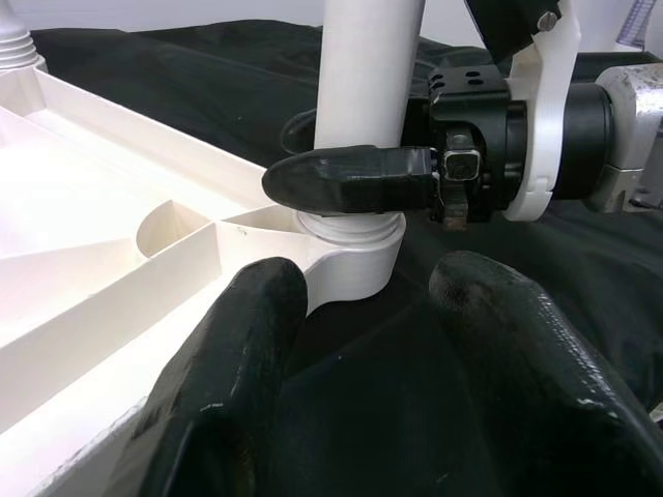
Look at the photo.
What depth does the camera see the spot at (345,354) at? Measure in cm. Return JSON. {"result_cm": 17.8}
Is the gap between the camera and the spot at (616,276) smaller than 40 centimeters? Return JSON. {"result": true}
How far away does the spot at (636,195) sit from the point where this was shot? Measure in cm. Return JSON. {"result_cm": 14.8}
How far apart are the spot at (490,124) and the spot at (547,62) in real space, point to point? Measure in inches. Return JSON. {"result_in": 1.0}
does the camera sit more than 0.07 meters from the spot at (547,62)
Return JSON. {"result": true}
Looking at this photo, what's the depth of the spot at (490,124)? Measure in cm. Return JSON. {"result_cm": 14.8}
